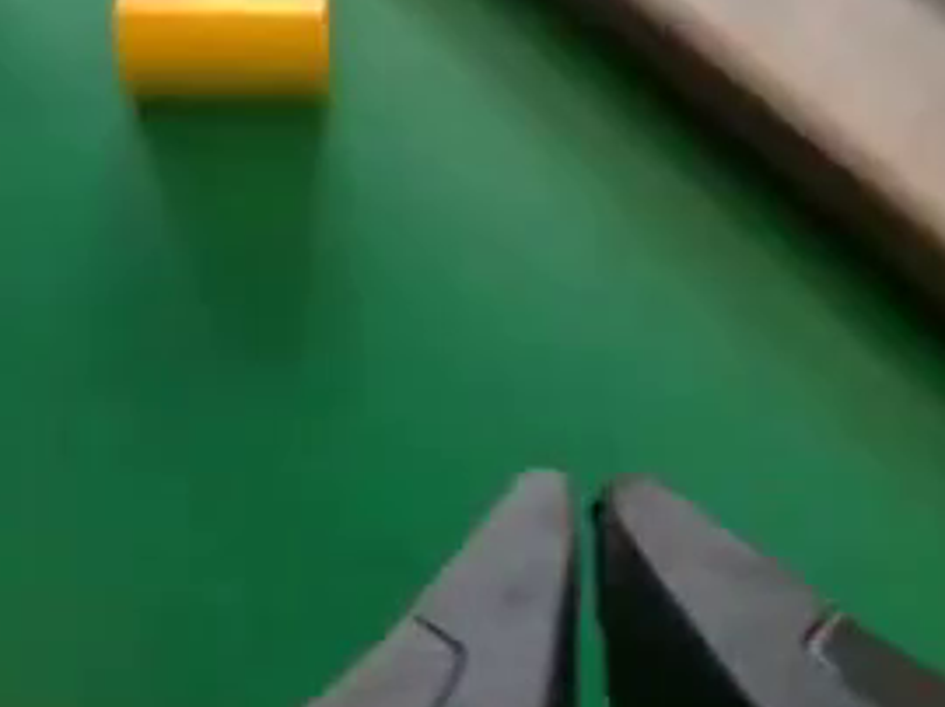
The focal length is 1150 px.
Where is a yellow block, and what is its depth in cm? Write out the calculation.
Pixel: (215, 22)
Opposite edges: (117, 31), (327, 31)
Size in pixels = 327 - 117 = 210 px
Real size ~ 5.8 cm
Depth = focal length * real size / size in pixels = 1150 * 5.8 / 210 = 31.8 cm
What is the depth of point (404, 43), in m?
0.361
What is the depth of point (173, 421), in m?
0.284
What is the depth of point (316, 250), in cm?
31.6
